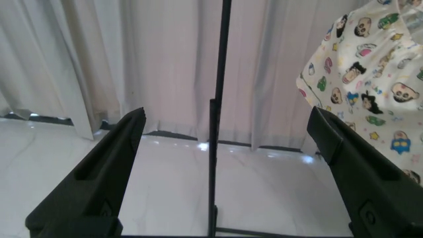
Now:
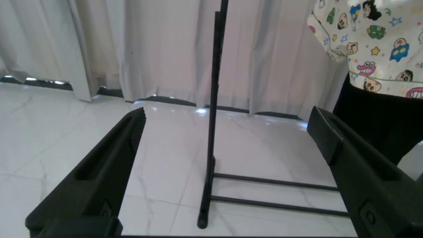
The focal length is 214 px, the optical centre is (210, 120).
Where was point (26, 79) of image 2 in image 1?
[30, 115]
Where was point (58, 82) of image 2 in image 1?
[60, 118]
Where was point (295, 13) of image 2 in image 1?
[295, 51]
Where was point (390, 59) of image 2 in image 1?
[392, 148]
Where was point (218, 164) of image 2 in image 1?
[220, 215]
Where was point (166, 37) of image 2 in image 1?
[165, 76]
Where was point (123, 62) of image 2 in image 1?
[124, 102]
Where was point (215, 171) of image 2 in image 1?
[217, 225]
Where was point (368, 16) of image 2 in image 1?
[368, 109]
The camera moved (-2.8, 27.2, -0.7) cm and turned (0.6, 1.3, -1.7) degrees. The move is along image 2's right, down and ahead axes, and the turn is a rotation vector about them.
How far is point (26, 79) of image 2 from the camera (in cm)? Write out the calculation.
Match in image 1: (30, 115)
Lens distortion: small
Without the rotation = (30, 115) rotated by (-0.6, -1.3, 1.7) degrees = (22, 112)
Disparity in y = 112 - 79 = 33 px
Pixels from centre = 112 - 120 = -8 px
Depth = (focal length × move down - pixels from centre × move ahead) / disparity = (214 × 27.2 - (-8) × (-0.7)) / 33 = (5820.8 - 5.6) / 33 = 5815.2 / 33 = 176.2 cm
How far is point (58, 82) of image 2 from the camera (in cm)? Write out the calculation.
Match in image 1: (60, 118)
Lens distortion: small
Without the rotation = (60, 118) rotated by (-0.6, -1.3, 1.7) degrees = (53, 116)
Disparity in y = 116 - 82 = 34 px
Pixels from centre = 116 - 120 = -4 px
Depth = (focal length × move down - pixels from centre × move ahead) / disparity = (214 × 27.2 - (-4) × (-0.7)) / 34 = (5820.8 - 2.8) / 34 = 5818 / 34 = 171.1 cm
